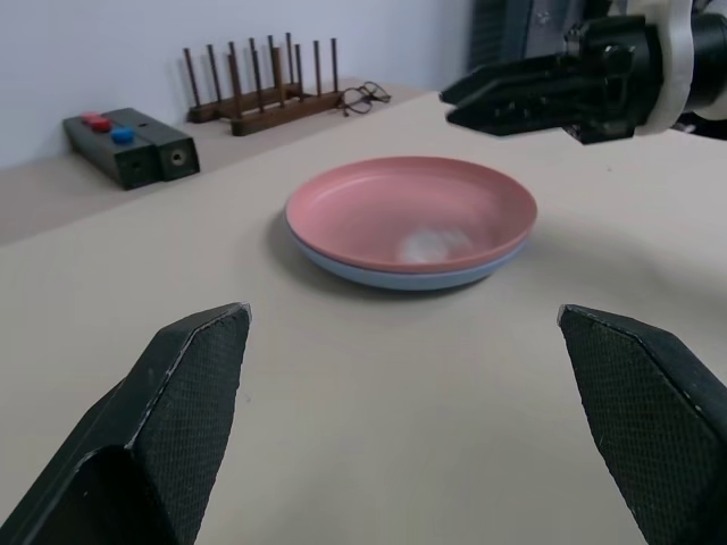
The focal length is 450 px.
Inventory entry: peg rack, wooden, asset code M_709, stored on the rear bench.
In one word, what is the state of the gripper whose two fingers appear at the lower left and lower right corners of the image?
Open
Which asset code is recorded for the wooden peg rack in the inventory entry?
The recorded asset code is M_709.
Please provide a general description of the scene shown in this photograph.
A pale tabletop holds a pink plate stacked on a blue one. Behind them are a dark box with red and blue buttons, a wooden rack with upright pegs, and a pair of glasses. Dark gripper fingers occupy the lower corners, and another black robotic gripper extends in from the upper right.
Give me the difference in range between the spot at pixel [99, 189] and the blue plate located at [400, 278], the first being farther. I need it in m. Format: JSON
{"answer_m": 0.184}
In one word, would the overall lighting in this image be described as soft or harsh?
Soft
